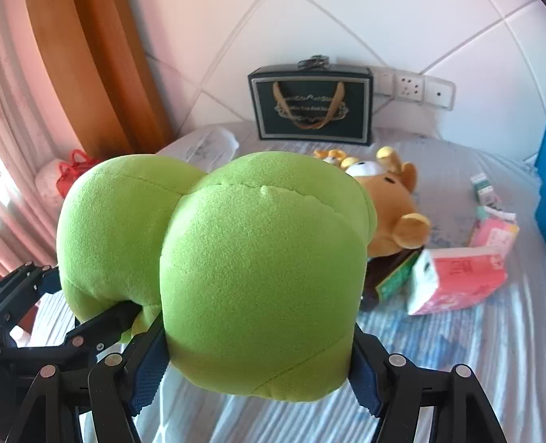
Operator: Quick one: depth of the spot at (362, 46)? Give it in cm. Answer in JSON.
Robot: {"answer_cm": 44.1}
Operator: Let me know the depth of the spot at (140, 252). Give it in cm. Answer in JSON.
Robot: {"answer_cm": 10.4}
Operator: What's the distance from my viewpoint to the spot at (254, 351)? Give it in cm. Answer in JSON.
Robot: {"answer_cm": 7.6}
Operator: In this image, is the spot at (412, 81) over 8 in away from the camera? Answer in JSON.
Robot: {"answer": true}
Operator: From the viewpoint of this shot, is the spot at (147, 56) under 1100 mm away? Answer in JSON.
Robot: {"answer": true}
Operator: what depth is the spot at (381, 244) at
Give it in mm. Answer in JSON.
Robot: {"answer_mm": 227}
